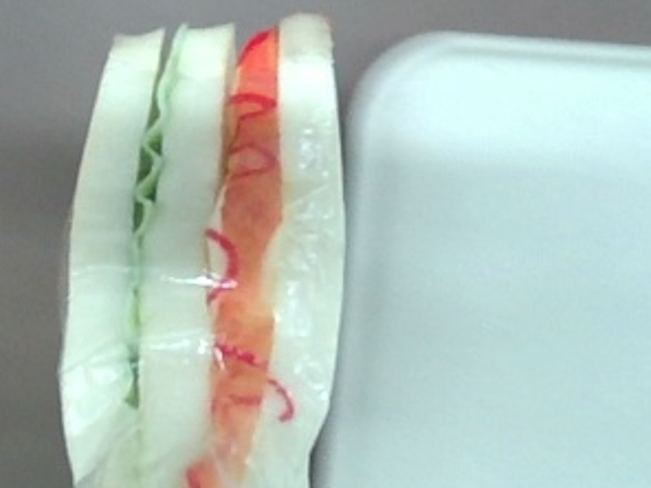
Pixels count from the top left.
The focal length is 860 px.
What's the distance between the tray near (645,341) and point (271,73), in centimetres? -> About 25.4 centimeters apart.
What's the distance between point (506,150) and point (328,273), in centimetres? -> About 20.3 centimeters apart.
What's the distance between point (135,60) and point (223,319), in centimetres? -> About 5.6 centimeters apart.
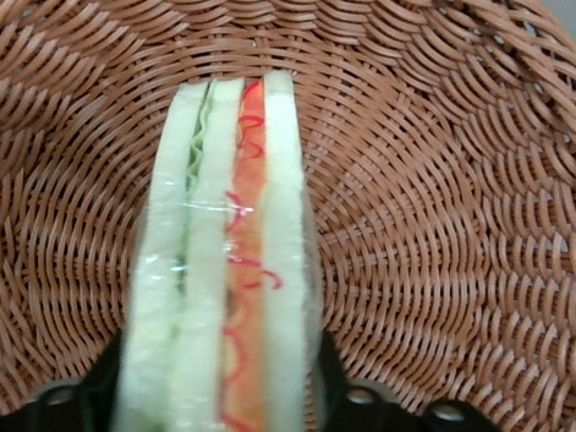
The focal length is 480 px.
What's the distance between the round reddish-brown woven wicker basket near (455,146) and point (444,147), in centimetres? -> About 0.5 centimeters apart.
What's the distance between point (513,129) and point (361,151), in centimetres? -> About 6.0 centimeters apart.
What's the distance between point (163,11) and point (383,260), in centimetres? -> About 14.2 centimeters apart.
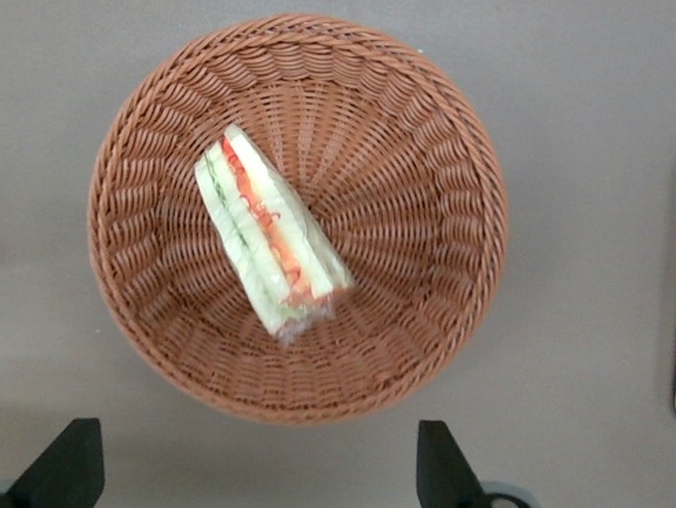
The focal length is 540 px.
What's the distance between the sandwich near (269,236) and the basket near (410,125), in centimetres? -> About 14.3 centimeters apart.
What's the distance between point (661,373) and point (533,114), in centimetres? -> About 25.5 centimeters apart.
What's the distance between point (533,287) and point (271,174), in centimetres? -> About 24.2 centimeters apart.
